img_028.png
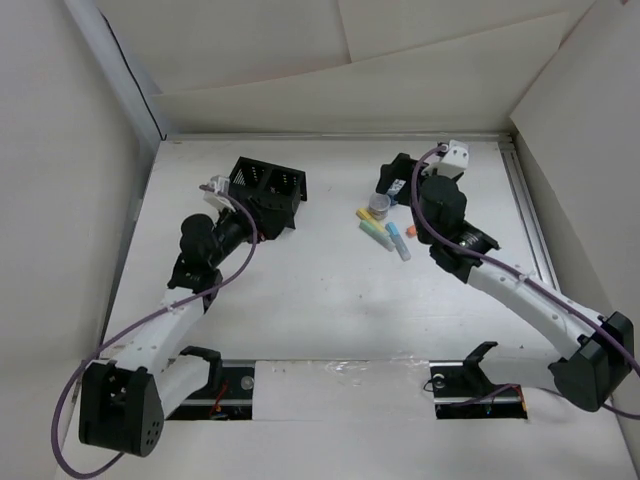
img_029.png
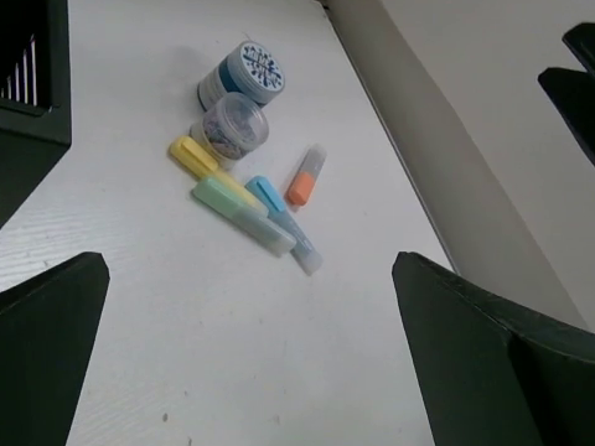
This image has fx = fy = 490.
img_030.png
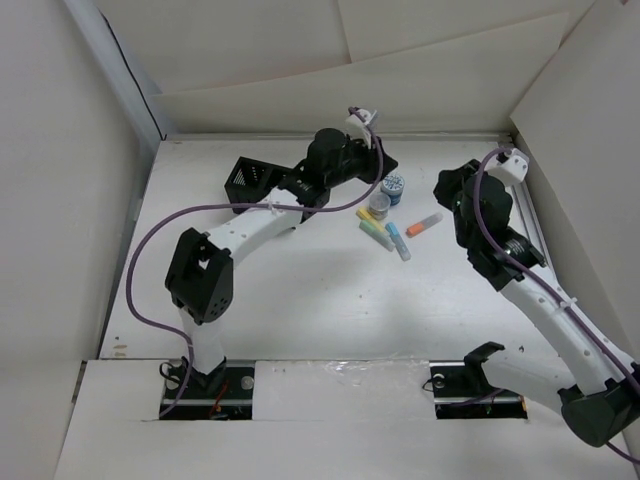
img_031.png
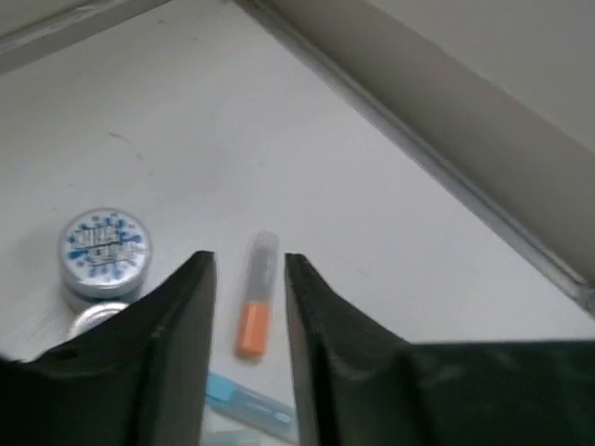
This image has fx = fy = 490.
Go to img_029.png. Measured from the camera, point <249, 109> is 47.3 centimeters away.
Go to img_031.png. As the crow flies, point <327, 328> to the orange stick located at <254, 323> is 33.2 centimeters.
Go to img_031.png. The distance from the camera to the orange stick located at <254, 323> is 40.9 centimeters.
